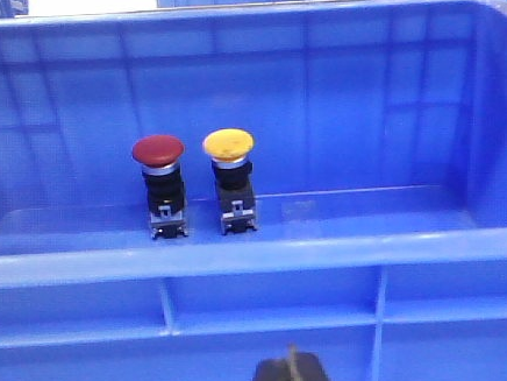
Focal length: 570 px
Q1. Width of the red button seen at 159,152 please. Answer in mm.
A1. 38 mm

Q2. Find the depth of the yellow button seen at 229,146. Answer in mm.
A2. 436 mm

